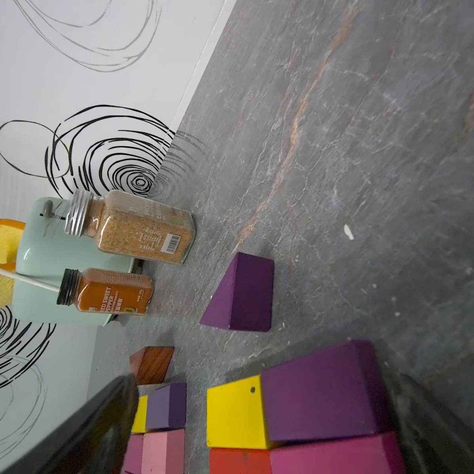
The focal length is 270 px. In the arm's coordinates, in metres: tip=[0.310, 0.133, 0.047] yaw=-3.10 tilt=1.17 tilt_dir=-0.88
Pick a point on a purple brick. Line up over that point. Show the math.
Purple brick: pixel (320, 394)
Where the gripper would land: (319, 382)
Offset right in the image ≈ 0.001 m
Offset up in the image ≈ -0.004 m
Image right, in the arm's axes = (cos(yaw), sin(yaw)) = (cos(-3.10), sin(-3.10)) = (-0.999, -0.042)
Image up, in the arm's axes = (-sin(yaw), cos(yaw)) = (0.042, -0.999)
Move = offset right · image right + offset up · image up = 0.001 · (-0.999, -0.042) + (-0.004) · (0.042, -0.999) = (-0.001, 0.004) m
Goal = tip + move = (0.310, 0.133) + (-0.001, 0.004) = (0.309, 0.137) m
Distance to move = √((-0.001)² + 0.004²) = 0.004 m
Lined up to begin with (within 0.02 m)? 0.004 < 0.02, so yes
